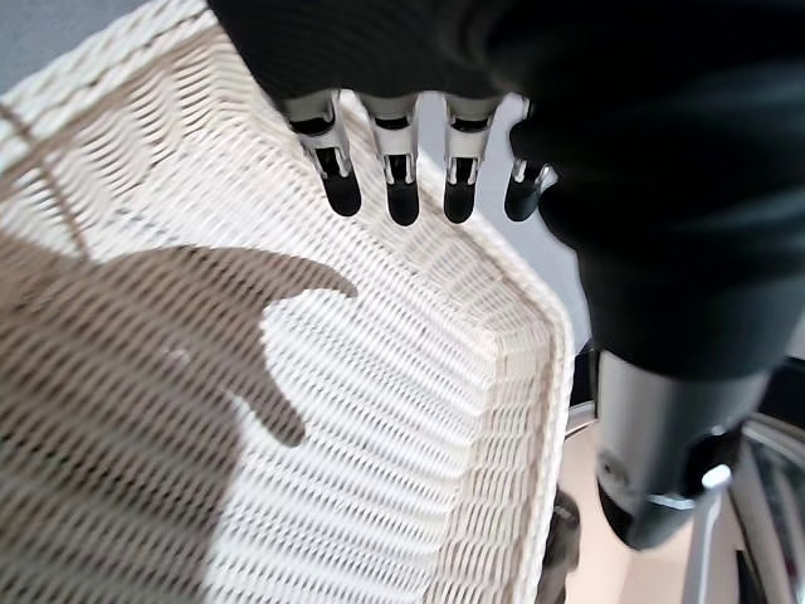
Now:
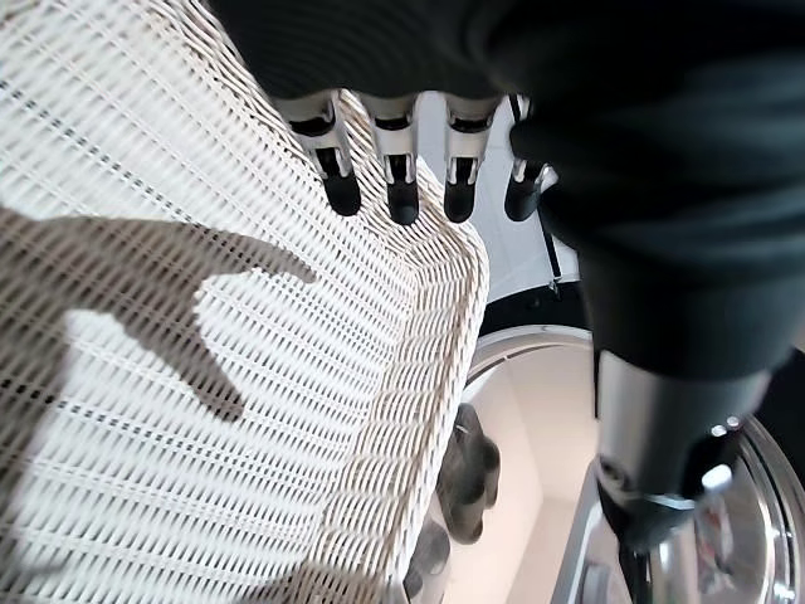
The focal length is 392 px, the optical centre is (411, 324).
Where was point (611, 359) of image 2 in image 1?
on the gripper
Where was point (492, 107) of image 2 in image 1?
on the gripper
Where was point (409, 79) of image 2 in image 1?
on the gripper
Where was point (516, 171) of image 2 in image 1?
on the gripper
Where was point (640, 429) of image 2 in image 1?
on the gripper
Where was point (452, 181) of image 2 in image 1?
on the gripper
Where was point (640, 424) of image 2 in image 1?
on the gripper
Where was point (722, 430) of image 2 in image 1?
on the gripper
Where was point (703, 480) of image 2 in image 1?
on the gripper
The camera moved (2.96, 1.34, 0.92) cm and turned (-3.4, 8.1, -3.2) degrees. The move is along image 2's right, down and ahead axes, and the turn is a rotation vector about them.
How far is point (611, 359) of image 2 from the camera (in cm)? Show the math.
In image 1: it moves with the camera, so can't triangulate
Estimated depth ~ 6.9 cm
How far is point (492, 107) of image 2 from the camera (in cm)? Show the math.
In image 1: it moves with the camera, so can't triangulate
Estimated depth ~ 9.7 cm
